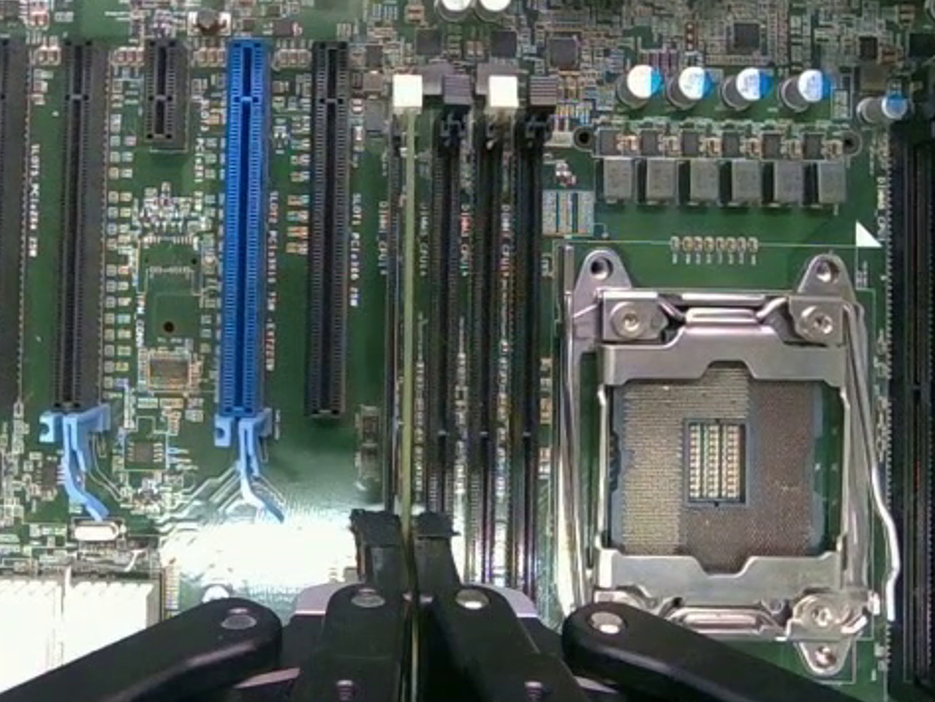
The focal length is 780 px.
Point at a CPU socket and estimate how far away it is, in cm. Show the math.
Location: (719, 497)
Endpoints: (558, 459), (877, 467)
Apparent size = √((877 - 558)² + (467 - 459)²) = 319 px
Actual size ≈ 7.8 cm
Depth = focal length · actual size / apparent size = 780 · 7.8 / 319 = 19.1 cm
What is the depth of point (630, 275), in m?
0.193
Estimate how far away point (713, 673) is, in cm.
8.6
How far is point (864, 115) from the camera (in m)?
0.192
